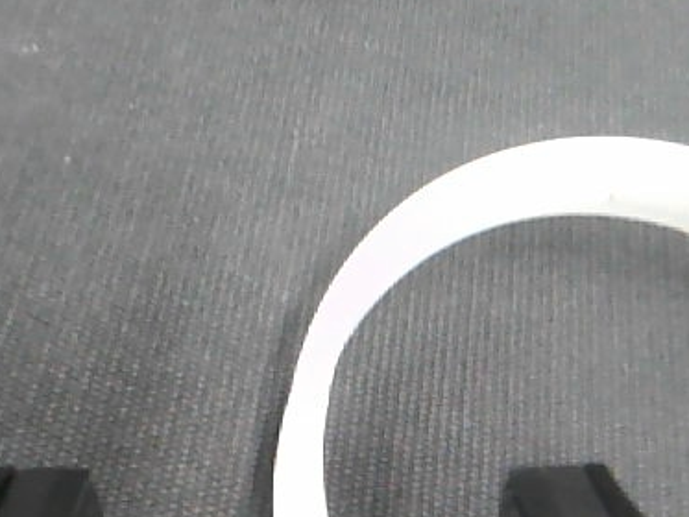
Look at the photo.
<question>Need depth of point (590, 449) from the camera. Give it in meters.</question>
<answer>about 0.203 m</answer>
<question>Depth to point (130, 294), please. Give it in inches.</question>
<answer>about 8.0 in</answer>
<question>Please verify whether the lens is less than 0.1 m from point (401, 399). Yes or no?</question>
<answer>no</answer>
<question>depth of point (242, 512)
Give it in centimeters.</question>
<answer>about 18.5 cm</answer>
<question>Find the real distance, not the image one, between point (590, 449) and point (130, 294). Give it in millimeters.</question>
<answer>about 106 mm</answer>
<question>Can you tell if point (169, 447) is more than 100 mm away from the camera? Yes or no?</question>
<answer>yes</answer>
